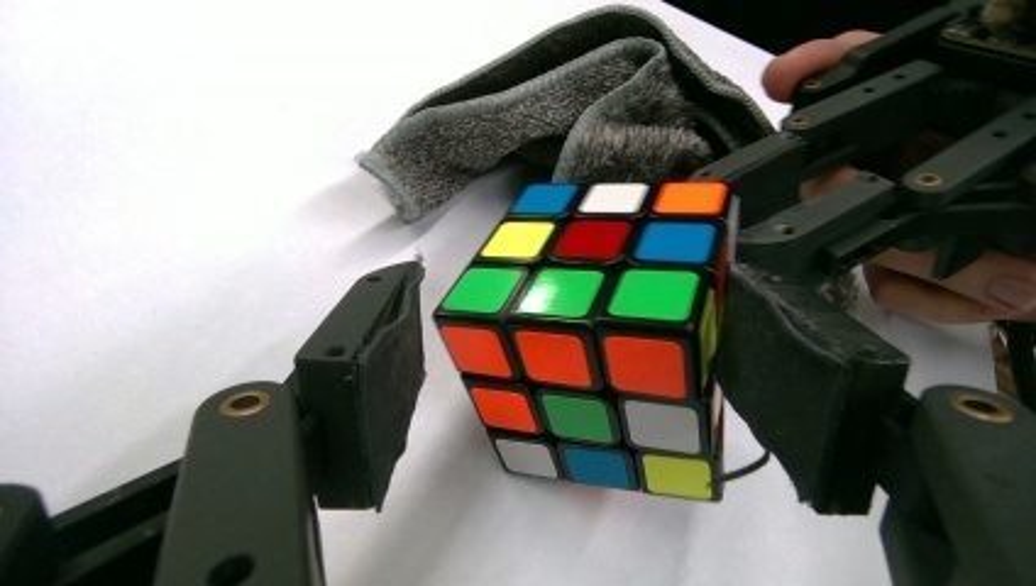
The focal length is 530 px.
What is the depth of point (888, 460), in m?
0.068
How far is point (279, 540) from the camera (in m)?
0.050
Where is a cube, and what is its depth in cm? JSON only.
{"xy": [587, 355], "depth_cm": 9.3}
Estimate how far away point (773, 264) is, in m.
0.128
